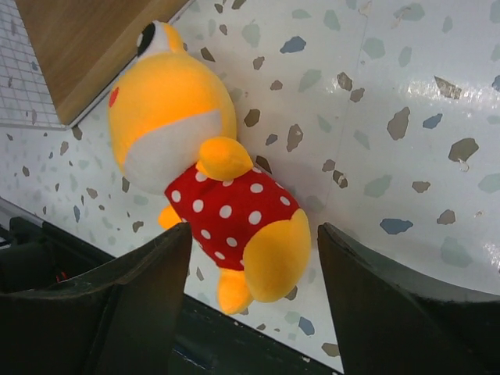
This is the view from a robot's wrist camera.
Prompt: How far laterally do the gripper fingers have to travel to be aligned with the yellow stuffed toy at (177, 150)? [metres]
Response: 0.046 m left

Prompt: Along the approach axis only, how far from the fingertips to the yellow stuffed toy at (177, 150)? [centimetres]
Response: 5.7 cm

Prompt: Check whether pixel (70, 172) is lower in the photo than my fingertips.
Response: no

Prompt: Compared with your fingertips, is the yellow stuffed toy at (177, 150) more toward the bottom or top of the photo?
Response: top

